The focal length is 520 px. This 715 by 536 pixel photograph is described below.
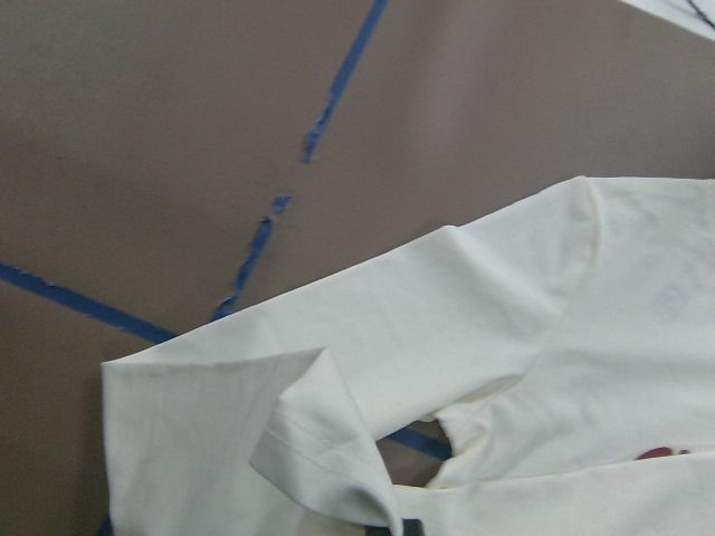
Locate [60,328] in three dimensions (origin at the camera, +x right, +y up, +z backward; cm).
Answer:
(-17.7, -3.4, -30.9)

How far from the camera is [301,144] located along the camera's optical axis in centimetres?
36.6

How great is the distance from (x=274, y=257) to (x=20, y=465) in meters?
0.18

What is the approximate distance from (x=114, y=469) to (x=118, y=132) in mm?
215

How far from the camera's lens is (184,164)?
0.35m

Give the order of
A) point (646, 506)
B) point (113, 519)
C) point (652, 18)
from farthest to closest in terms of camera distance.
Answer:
1. point (652, 18)
2. point (646, 506)
3. point (113, 519)

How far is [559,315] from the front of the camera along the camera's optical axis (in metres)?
0.35

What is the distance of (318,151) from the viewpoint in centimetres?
36.6

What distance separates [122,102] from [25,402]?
20.3cm

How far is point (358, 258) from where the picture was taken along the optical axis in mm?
347

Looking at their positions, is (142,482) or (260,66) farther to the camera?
(260,66)

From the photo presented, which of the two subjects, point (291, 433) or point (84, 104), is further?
point (84, 104)

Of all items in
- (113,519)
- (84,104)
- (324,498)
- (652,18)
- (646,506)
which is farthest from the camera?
(652,18)

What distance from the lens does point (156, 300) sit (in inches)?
12.65

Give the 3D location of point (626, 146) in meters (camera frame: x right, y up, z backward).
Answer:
(0.208, 0.097, -0.404)

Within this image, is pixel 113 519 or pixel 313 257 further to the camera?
pixel 313 257

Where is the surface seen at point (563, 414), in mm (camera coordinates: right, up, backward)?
(132, -92, -333)

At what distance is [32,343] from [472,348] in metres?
0.27

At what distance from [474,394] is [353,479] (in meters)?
0.16

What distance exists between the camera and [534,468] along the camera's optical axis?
0.32m

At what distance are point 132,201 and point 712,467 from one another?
0.41 metres

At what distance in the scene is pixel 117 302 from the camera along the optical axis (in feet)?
1.04

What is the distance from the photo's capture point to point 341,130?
0.37 m
